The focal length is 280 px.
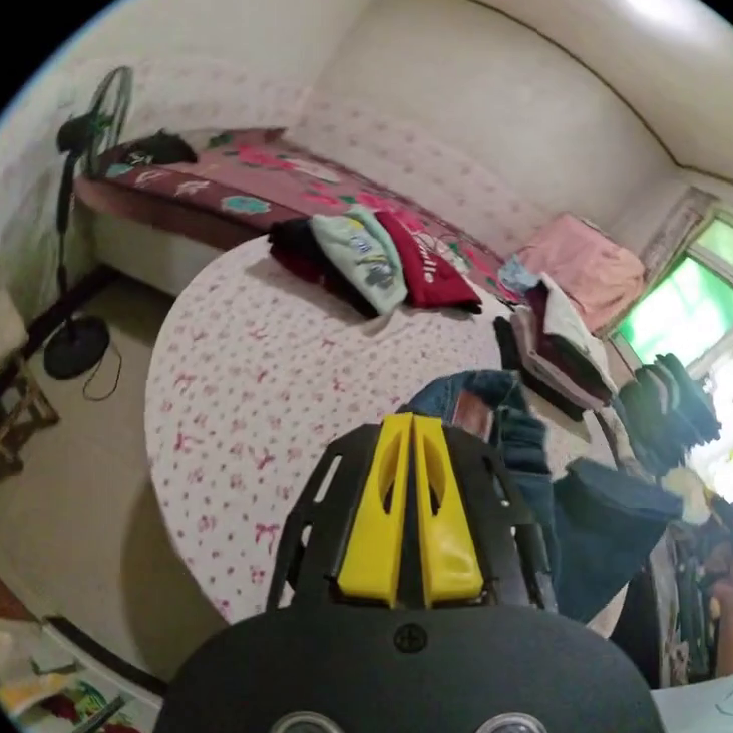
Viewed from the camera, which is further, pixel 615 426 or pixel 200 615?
pixel 615 426

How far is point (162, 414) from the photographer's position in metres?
0.287

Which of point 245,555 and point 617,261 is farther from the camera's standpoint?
point 617,261

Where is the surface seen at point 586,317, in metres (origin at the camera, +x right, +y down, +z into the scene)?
(1.537, -0.425, 1.632)

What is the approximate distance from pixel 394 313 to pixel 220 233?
0.753 m

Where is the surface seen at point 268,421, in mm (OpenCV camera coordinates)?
(-123, 64, 339)

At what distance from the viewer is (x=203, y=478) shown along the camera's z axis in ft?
0.851

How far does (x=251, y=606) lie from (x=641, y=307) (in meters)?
2.780

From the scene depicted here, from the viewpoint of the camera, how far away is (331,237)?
0.505m

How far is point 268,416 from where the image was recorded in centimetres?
34.3

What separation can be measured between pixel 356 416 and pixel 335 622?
35.9cm

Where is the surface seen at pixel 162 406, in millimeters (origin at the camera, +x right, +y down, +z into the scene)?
(-244, 36, 292)

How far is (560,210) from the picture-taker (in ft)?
6.736

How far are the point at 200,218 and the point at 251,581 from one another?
1.118 metres

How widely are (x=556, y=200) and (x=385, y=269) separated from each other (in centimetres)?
259.4

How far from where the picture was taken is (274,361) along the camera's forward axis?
409mm

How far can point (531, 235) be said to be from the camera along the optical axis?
2.270 m

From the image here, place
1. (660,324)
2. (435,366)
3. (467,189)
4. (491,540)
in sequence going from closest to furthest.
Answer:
1. (491,540)
2. (435,366)
3. (660,324)
4. (467,189)

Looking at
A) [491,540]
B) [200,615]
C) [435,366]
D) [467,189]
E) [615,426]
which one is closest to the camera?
[491,540]

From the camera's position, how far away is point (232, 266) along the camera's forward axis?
0.525 m

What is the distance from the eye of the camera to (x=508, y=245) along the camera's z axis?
2384 mm

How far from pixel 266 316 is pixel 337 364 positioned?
0.146 meters

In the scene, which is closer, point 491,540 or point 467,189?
point 491,540
